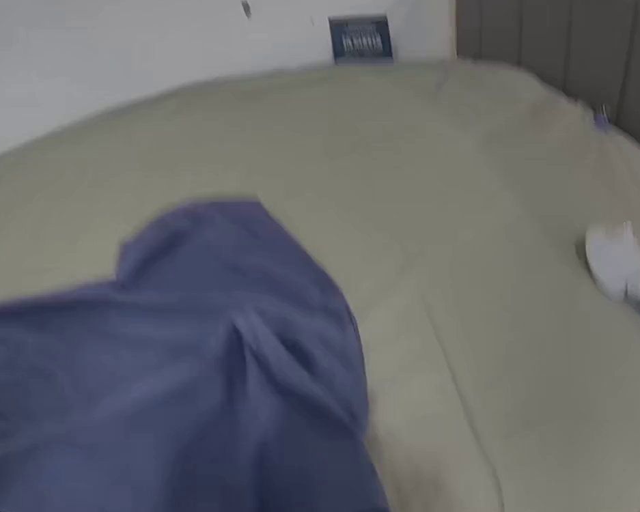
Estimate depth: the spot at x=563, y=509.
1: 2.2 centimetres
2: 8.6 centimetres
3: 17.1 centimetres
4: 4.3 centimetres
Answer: 3
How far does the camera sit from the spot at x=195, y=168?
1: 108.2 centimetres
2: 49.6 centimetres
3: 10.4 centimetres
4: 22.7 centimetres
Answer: 2
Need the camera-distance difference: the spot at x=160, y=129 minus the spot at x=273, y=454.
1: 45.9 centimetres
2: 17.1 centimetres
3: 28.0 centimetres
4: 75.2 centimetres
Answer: 1
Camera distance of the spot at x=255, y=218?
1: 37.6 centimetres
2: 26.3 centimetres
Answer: 1
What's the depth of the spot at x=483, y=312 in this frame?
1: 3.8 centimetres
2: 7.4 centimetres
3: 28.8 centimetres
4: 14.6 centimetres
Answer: 3
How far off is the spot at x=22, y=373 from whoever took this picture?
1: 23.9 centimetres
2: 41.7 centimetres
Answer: 1
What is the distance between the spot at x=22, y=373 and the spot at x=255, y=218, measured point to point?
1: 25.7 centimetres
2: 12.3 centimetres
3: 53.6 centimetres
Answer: 1
